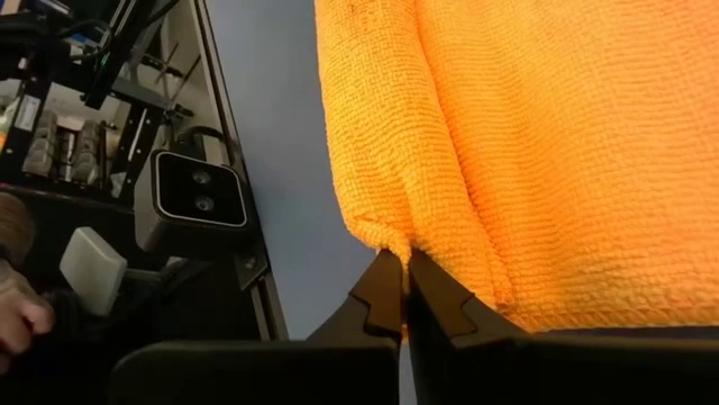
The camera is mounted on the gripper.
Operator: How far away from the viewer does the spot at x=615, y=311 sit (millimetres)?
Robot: 85 millimetres
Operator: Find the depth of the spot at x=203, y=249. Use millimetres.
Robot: 190 millimetres
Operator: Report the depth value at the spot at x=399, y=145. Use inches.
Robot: 4.0 inches
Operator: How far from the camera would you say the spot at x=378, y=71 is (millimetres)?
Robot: 110 millimetres
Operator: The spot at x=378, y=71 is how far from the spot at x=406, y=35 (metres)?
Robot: 0.017 metres
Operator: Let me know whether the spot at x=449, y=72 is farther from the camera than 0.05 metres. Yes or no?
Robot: yes
